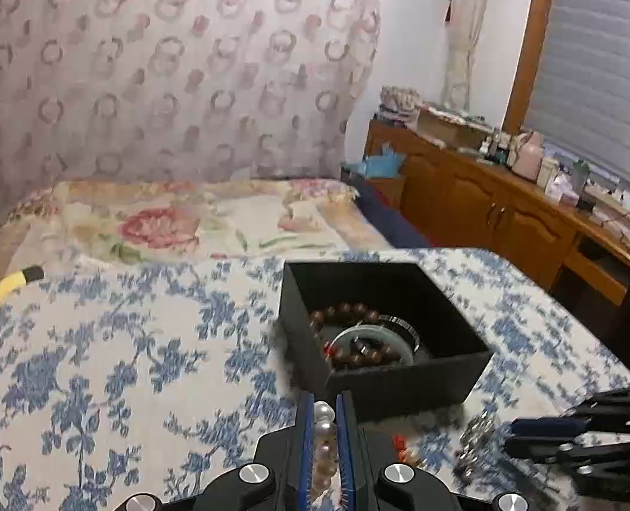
Question: What's the distance to the spot at pixel (568, 190) from the camera position? Measure in metres. Round it. Leave out the unit.
Answer: 1.3

Question: Estimate the camera's range to the spot at pixel (461, 170). Measure in metres. Round it. Leave out the unit.
Answer: 1.7

Question: Quick sanity check: the spot at pixel (526, 106) more than 0.8 m out from the camera?
Answer: yes

Question: Which object, the spot at pixel (89, 156) or the spot at pixel (321, 62), has more distance to the camera?
Answer: spot at pixel (321, 62)

Question: What is the distance between the camera and the spot at pixel (618, 413)? Measure in metres. Round it. Leave out the unit.
Answer: 0.2

Question: What is the distance between the spot at pixel (321, 62) and the spot at pixel (461, 170), measured point to point? Measure in metres. Round it. Leave out the unit.
Answer: 1.0

Question: From the camera, how far is the spot at pixel (267, 59)? Measure in metres. Round it. Leave out the unit.
Answer: 1.9

